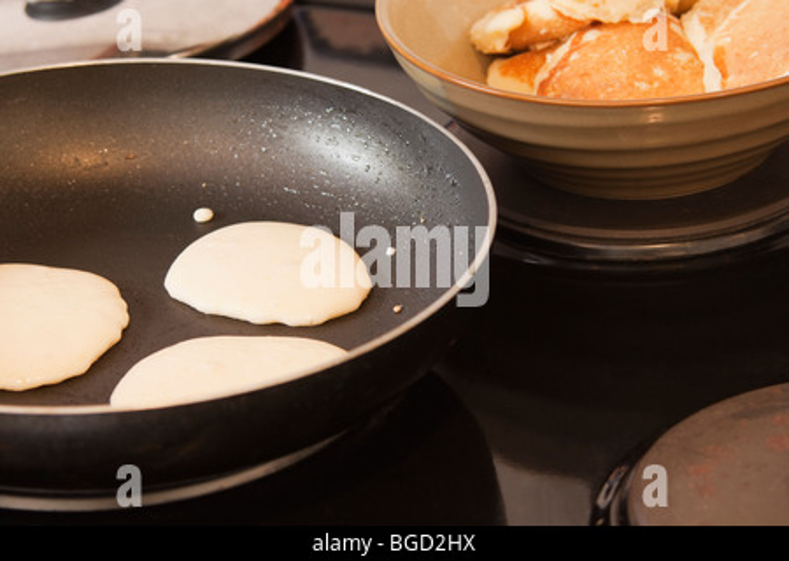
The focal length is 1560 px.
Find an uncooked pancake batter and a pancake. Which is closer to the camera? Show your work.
Uncooked pancake batter: at (270, 274), depth ≈ 70.6 cm
Pancake: at (218, 369), depth ≈ 63.5 cm
Comparison: 63.5 < 70.6
Closer: pancake
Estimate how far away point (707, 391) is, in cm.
61.1
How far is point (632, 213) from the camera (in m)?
0.692
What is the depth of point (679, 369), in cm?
62.4
